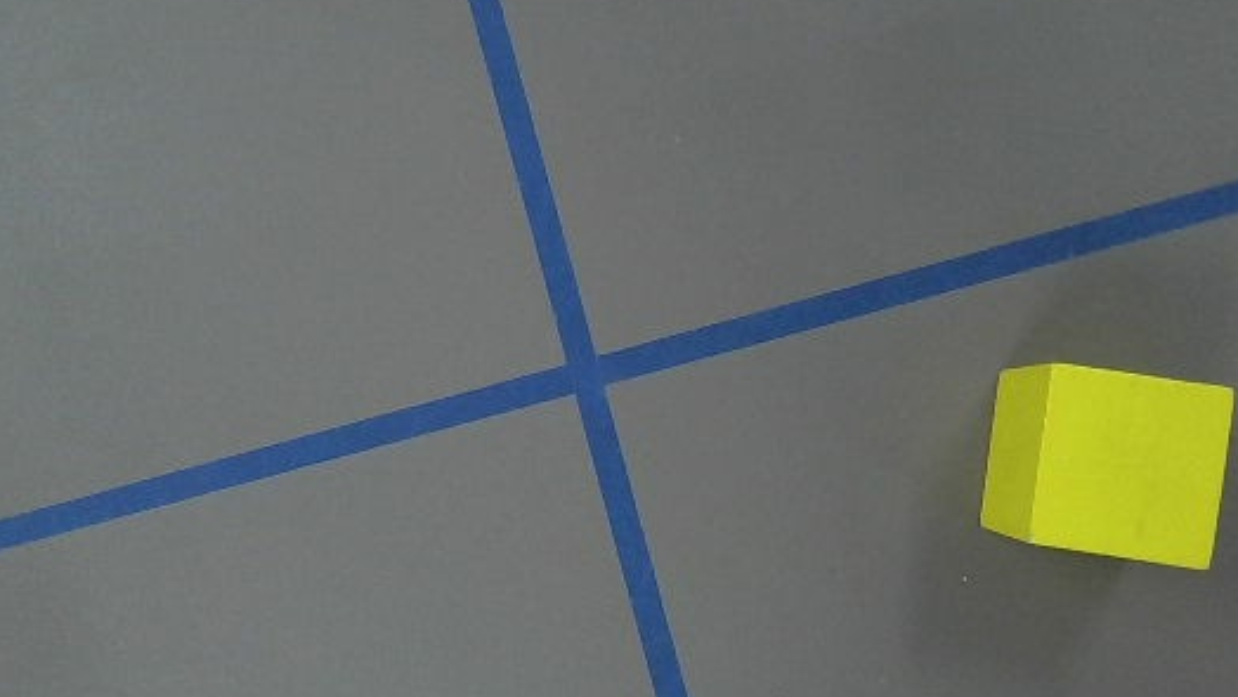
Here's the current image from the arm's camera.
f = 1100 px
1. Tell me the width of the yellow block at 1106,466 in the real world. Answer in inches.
roughly 2.6 inches
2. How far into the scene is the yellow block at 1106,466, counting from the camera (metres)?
I'd say 0.300 metres.
